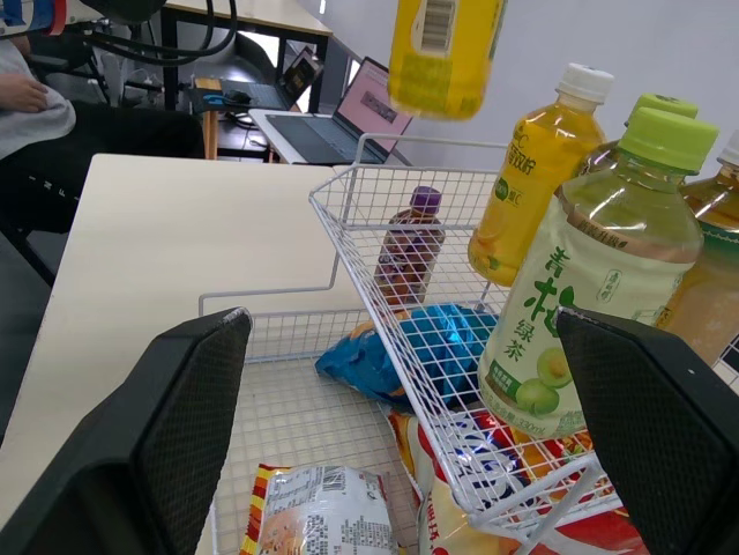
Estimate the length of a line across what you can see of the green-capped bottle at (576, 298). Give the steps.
Physical size ≈ 14.6 cm
Opposite edges: (499, 415), (695, 121)
Size in the image = √((695 - 499)² + (415 - 121)²) = 353 px
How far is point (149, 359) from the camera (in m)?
0.071
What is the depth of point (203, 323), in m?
0.084
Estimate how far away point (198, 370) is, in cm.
7.3
